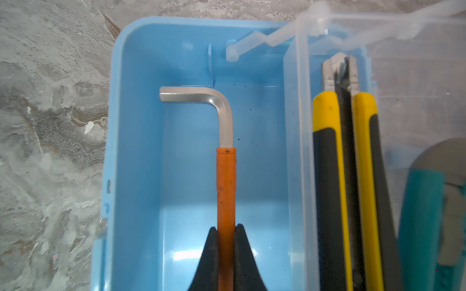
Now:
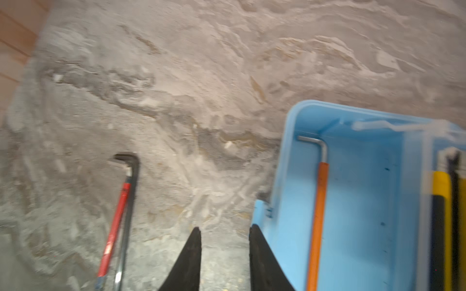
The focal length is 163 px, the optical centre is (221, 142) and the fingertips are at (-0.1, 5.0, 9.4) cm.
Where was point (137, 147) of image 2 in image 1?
out of view
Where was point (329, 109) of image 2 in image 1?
[178, 28]
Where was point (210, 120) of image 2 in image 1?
[52, 95]
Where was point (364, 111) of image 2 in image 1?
[230, 24]
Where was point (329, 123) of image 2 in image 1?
[205, 59]
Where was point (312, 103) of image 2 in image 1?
[147, 22]
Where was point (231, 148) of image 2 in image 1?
[94, 131]
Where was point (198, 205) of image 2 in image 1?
[58, 229]
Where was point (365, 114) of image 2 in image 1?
[233, 29]
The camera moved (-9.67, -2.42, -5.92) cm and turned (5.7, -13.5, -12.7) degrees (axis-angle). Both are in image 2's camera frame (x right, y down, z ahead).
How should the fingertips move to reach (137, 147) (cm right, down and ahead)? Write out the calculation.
Match in image 1: out of view, so can't triangulate
Depth by eye ~ 27.6 cm
Right of the camera = (x - centre x) * depth / focal length = (137 - 221) * 27.6 / 163 = -14.2 cm
Down from the camera = (y - centre y) * depth / focal length = (147 - 142) * 27.6 / 163 = 0.8 cm
Offset = (right, down, depth) - fingertips = (-14.2, 0.8, 27.6) - (-0.1, 5.0, 9.4) = (-14.1, -4.2, 18.2) cm
Between the fingers? no
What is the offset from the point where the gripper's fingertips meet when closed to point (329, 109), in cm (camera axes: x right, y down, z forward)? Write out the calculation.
Match in image 1: (178, 28)
Lens distortion: small
With the camera's turn undone = (178, 28) rotated by (-5.7, 13.5, 12.7) degrees = (241, 50)
Disparity in x = 241 - 329 = -88 px
Pixels from centre = 241 - 221 = 20 px
Depth = (focal length * move right - pixels from centre * move ahead) / disparity = (163 * (-9.67) - 20 * (-5.92)) / (-88) = (-1576.21 - (-118.4)) / (-88) = -1457.81 / (-88) = 16.6 cm
Right of the camera ~ 11.1 cm
Down from the camera ~ -3.2 cm
Offset = (right, down, depth) - fingertips = (11.1, -3.2, 16.6) - (-0.1, 5.0, 9.4) = (11.2, -8.2, 7.2) cm
Between the fingers? no
